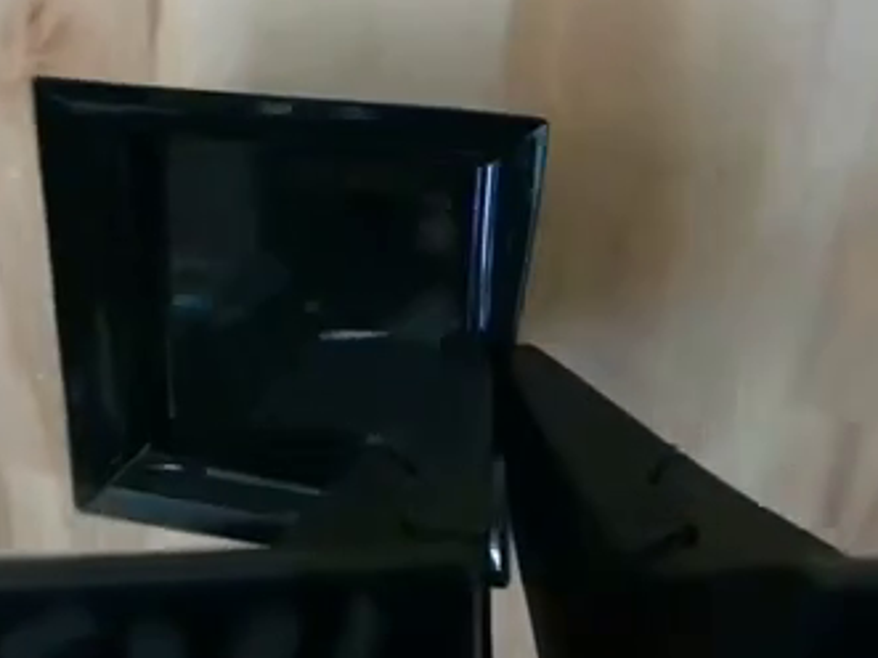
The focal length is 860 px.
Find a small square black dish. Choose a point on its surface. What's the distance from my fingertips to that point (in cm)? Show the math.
Where the fingertips would meet: pixel (506, 378), depth: about 11.0 cm
Small square black dish: pixel (293, 234), depth: about 11.8 cm
Forward = object depth - fingertip depth = 11.8 - 11.0 = 0.8 cm
Right of the fingertips: about -2.8 cm
Down from the fingertips: about -1.8 cm
Distance = sqrt(forward^2 + right^2 + down^2) = sqrt(0.8^2 + (-2.8)^2 + (-1.8)^2) = 3.4 cm
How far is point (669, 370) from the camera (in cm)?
13.4
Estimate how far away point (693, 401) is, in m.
0.135
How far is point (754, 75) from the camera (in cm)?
11.9
